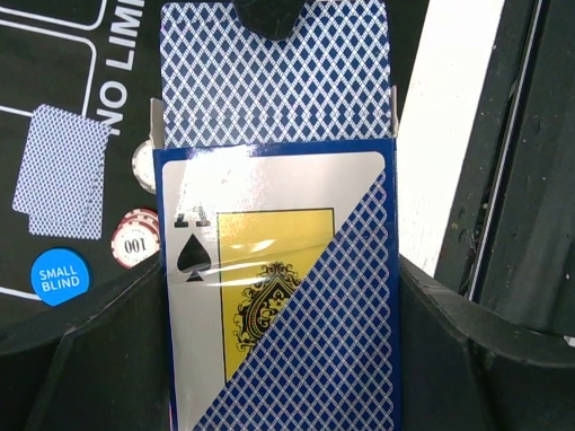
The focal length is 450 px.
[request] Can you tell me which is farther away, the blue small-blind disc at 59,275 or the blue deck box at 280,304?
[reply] blue small-blind disc
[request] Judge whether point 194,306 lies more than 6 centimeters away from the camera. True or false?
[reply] true
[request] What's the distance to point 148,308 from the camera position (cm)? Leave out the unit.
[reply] 10.6
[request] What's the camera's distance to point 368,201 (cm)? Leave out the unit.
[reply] 11.8
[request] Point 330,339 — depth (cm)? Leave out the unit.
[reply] 11.9
